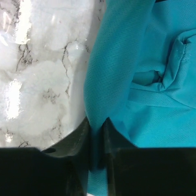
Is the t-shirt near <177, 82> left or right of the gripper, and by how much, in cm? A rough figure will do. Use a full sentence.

The side offset from the fingertips to the t-shirt near <177, 82> works out to 8 centimetres right.

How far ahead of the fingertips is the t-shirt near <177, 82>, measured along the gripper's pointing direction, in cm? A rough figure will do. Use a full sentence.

Along the tool axis, the t-shirt near <177, 82> sits beyond the tool tip by 4 centimetres.

